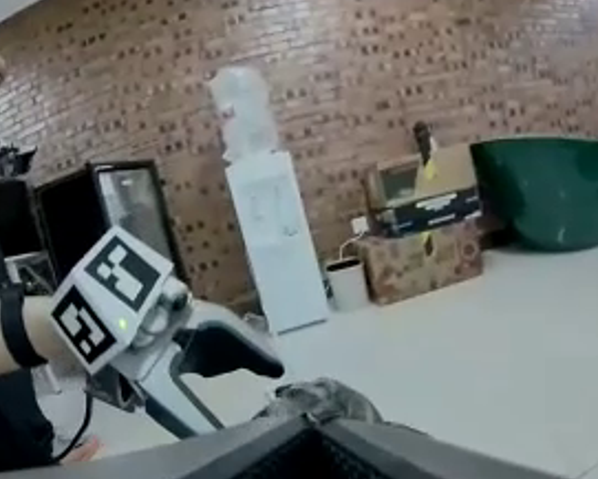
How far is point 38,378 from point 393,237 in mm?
2068

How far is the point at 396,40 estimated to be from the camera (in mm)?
1888

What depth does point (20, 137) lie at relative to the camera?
1790 mm

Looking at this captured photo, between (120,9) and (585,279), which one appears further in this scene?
(120,9)

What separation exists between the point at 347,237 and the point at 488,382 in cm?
128.9

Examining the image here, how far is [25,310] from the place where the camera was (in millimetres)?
246

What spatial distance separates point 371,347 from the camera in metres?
1.22

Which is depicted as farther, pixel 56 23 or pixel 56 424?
pixel 56 23

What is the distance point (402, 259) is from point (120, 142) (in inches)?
68.94

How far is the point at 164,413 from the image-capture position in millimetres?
229

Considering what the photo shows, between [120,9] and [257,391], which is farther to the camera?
[120,9]

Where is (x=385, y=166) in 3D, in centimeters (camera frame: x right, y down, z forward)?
(42.9, -36.8, 162.0)

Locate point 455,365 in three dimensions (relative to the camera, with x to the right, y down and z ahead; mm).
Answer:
(488, 391, 933)

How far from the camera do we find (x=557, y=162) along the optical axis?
139.3 centimetres

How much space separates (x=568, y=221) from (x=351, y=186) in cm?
124.7

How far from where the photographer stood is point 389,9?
1.86m

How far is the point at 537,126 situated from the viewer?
2.00m
